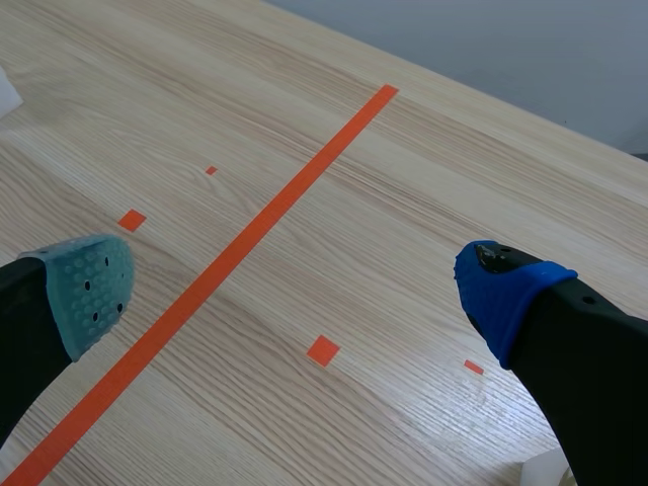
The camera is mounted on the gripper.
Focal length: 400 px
- range to the point at (37,322): 82 millimeters
- distance from camera to the point at (354,255): 361 millimeters
- the point at (119,268) camera range: 103 millimeters
- the point at (306,342) distance from the point at (119,268): 228 millimeters
- the point at (306,342) distance from lens: 316 millimeters
- measured depth of the point at (70,423): 275 millimeters
